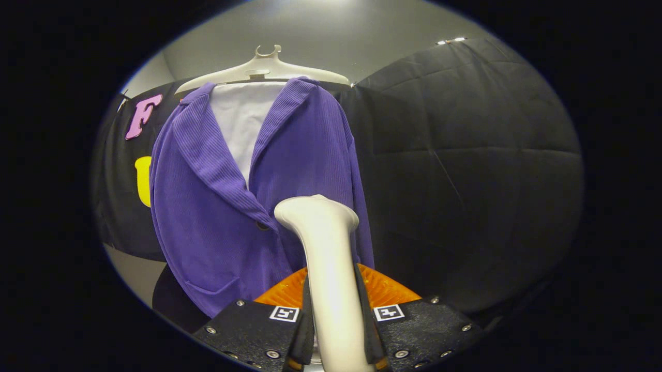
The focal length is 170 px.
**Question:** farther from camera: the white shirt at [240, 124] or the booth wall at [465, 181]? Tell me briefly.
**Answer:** The farther one is the booth wall.

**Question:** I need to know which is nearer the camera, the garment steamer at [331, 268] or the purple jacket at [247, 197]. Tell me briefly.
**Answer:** The garment steamer is nearer the lens.

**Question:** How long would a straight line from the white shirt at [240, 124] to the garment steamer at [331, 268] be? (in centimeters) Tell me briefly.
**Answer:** They're about 25.4cm apart.

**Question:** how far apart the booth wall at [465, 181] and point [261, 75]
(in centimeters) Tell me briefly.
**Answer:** Best guess: 62.6cm.

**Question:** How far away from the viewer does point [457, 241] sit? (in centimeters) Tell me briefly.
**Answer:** Maybe 43.5cm.

